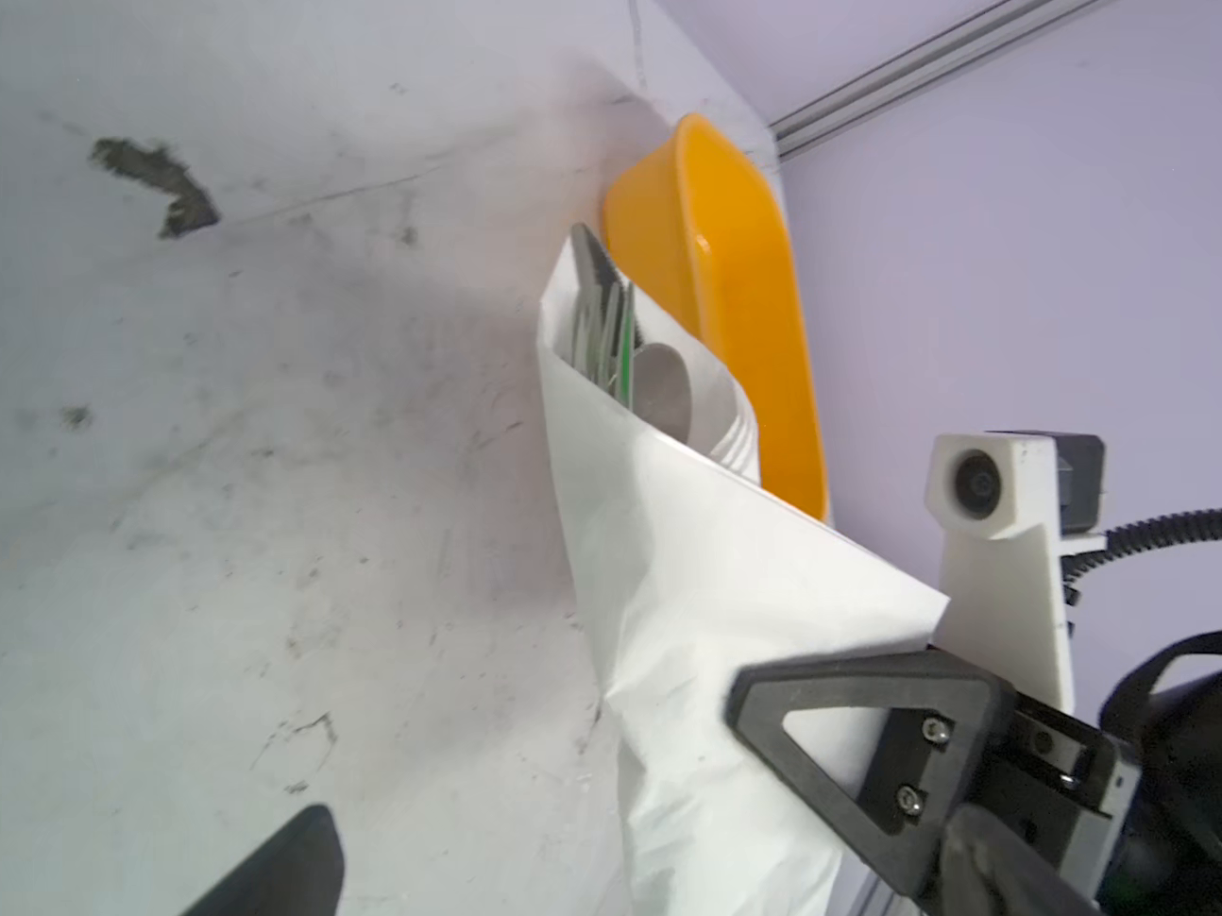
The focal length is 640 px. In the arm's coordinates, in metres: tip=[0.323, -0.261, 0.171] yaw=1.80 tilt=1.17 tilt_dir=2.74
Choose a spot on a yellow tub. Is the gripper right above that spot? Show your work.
Yellow tub: at (663, 233)
Where the gripper would land: (193, 806)
Gap right in the picture ≈ 0.147 m
Gap up in the picture ≈ 0.260 m
Picture right, in the arm's axes = (cos(yaw), sin(yaw)) = (cos(1.80), sin(1.80)) = (-0.227, 0.974)
Picture up, in the arm's axes = (-sin(yaw), cos(yaw)) = (-0.974, -0.227)
Move = gap right × picture right + gap up × picture up = 0.147 × (-0.227, 0.974) + 0.260 × (-0.974, -0.227) = (-0.287, 0.084) m
New position = tip + move = (0.323, -0.261) + (-0.287, 0.084) = (0.036, -0.177) m
Length of the move = √((-0.287)² + 0.084²) = 0.299 m
Lined up (within 0.02 m)? 0.299 ≥ 0.02, so no
